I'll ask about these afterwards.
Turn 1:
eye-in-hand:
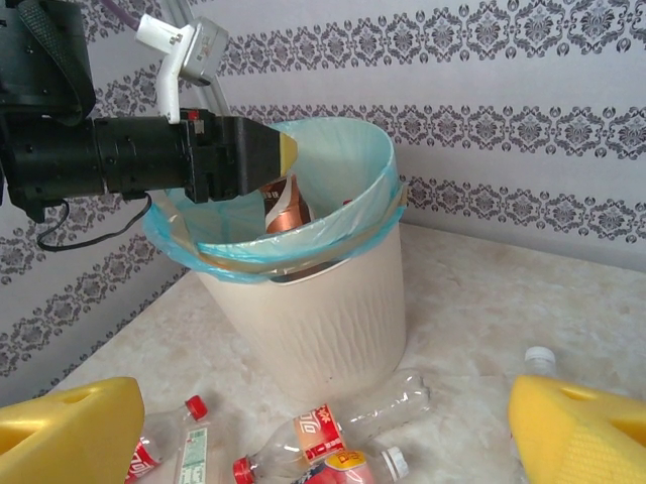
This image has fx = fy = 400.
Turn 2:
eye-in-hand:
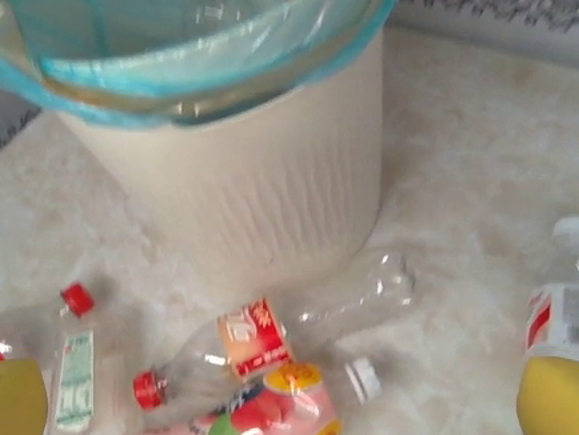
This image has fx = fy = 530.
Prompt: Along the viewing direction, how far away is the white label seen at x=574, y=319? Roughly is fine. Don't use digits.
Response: Fifteen inches.

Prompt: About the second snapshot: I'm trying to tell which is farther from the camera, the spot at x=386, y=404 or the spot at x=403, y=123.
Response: The spot at x=403, y=123.

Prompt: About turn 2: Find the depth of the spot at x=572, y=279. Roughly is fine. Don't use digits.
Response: Sixteen inches.

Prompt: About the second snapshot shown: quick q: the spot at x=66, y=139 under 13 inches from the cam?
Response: No.

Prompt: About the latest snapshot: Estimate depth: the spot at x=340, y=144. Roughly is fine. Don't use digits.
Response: Fourteen inches.

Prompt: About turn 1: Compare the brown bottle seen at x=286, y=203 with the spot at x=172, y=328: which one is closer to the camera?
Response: The brown bottle seen at x=286, y=203.

